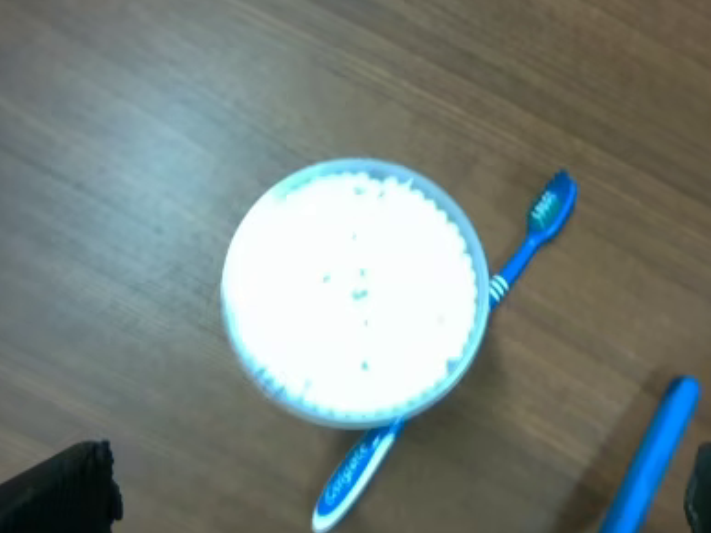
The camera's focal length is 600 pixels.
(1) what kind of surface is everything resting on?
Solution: a brown wood-grain surface
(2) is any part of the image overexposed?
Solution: yes, the middle is blown out
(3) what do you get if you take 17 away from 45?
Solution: 45 minus 17 is 28.
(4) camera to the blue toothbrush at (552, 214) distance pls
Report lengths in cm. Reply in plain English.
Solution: That's 25.9cm.
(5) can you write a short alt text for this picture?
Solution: a round container full of something bright white sits over a toothbrush, with a blue stick-like object nearby.
